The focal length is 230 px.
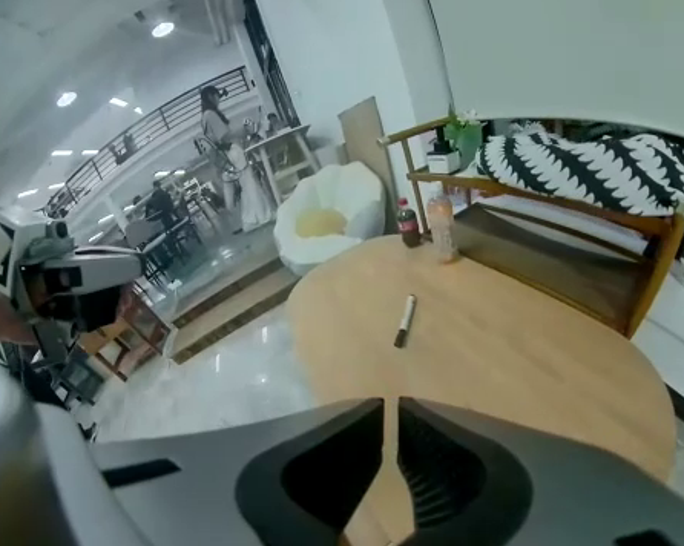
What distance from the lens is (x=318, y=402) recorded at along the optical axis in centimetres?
41.8

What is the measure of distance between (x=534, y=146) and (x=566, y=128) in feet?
2.225

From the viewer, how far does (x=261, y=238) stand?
7.715ft

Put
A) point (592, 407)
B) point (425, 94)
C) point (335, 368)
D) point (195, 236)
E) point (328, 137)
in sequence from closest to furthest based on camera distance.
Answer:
1. point (592, 407)
2. point (335, 368)
3. point (425, 94)
4. point (328, 137)
5. point (195, 236)

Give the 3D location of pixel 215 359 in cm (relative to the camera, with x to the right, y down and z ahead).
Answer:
(-86.9, 56.3, 146.9)

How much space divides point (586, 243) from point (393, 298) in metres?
0.606

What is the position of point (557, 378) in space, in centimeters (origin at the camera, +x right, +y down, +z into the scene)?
(33.8, 16.8, 25.1)

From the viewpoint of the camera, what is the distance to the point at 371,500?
0.797 feet

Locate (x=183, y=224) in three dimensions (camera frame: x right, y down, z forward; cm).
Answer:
(-252.5, -77.4, 346.0)

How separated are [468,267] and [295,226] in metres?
1.429

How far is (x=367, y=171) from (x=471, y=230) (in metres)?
1.024

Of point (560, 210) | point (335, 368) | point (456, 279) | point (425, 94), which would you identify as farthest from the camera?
point (425, 94)

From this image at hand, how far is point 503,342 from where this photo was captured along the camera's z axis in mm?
349

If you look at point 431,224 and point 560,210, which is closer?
point 431,224

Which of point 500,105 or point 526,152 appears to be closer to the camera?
point 526,152

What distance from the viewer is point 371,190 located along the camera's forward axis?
147.0cm

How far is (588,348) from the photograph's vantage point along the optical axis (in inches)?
9.94

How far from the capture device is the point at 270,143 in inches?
78.35

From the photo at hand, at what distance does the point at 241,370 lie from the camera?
1300 millimetres

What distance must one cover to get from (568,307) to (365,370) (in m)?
0.441

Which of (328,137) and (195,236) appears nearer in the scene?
(328,137)

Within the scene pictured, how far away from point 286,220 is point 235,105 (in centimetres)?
376.0

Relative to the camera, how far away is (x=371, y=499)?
24.5cm
